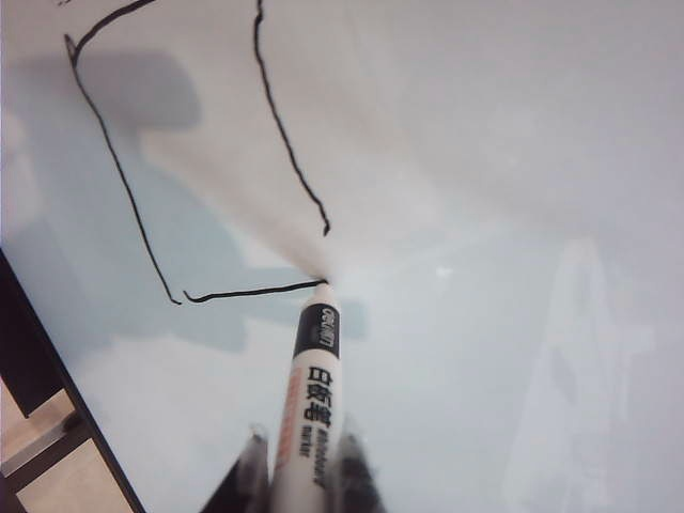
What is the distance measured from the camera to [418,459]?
0.707 feet

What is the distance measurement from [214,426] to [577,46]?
264 millimetres

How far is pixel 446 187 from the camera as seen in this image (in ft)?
0.528

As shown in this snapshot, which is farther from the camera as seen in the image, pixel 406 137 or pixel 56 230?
pixel 56 230

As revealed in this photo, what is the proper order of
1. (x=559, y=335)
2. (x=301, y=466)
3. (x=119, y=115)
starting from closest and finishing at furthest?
(x=301, y=466), (x=559, y=335), (x=119, y=115)

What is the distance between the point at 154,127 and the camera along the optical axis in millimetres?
218

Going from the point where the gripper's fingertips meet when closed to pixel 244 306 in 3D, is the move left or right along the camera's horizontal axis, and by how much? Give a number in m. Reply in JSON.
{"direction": "left", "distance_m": 0.041}

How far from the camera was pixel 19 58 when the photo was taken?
9.65 inches

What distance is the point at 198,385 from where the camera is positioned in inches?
11.01

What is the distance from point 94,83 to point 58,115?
3.8 centimetres

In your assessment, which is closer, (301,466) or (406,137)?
(301,466)

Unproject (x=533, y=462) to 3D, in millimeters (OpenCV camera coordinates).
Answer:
(70, 78, 183)

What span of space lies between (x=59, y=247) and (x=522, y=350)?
10.54 inches

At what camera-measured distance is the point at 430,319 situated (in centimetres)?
18.3

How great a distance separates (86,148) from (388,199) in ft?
0.549

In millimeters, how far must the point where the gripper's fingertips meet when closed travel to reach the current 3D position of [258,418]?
180

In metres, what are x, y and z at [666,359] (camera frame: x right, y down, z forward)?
(0.096, 0.032, 0.147)

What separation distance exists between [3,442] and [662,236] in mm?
1003

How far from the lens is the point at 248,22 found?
175mm

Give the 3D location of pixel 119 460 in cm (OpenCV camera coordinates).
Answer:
(-17.5, 15.7, 37.3)

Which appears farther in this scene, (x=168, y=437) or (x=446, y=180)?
(x=168, y=437)

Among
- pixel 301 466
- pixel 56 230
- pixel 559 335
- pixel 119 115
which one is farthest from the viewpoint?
pixel 56 230

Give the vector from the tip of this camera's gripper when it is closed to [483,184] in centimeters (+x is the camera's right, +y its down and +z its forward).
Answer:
(5.2, -6.0, 5.9)

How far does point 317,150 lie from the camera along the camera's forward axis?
180 mm

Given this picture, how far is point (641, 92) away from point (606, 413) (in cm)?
10.1

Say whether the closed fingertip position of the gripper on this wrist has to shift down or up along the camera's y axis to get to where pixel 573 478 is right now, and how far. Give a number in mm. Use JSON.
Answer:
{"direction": "down", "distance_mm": 44}

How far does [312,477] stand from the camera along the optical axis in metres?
0.082
